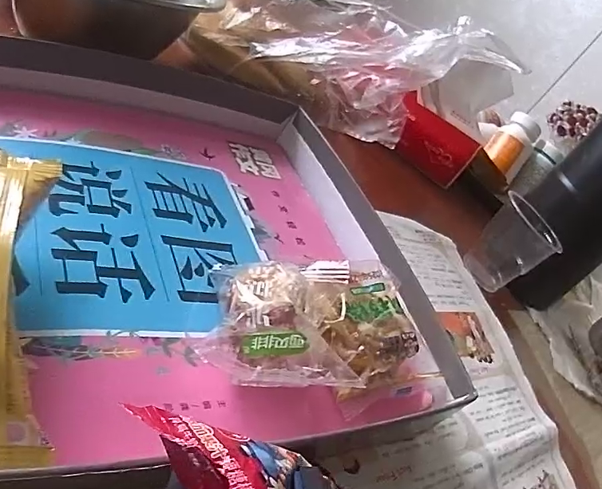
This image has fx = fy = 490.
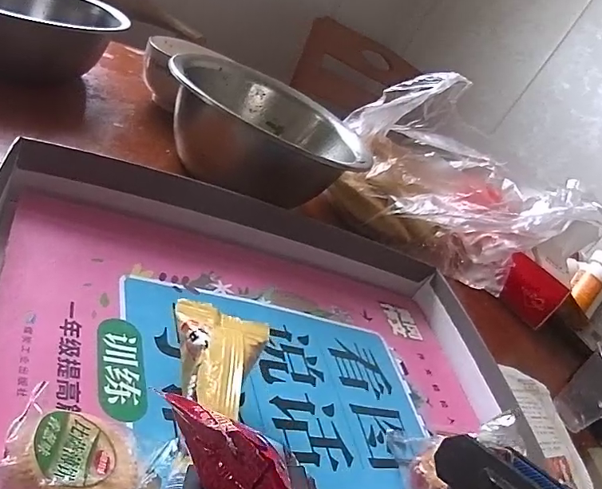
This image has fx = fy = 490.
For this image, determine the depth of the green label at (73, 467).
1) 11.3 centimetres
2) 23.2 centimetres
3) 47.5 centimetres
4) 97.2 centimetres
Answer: 1)
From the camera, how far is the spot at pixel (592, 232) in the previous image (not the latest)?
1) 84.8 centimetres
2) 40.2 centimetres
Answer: 2)
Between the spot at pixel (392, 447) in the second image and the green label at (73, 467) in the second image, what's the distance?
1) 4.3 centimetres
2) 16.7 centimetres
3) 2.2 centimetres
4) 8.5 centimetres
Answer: 2)
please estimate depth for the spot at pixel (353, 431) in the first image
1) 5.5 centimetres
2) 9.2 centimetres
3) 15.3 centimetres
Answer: 3)
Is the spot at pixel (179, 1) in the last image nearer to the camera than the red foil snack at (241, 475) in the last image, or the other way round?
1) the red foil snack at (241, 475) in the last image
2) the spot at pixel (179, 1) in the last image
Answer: 1)
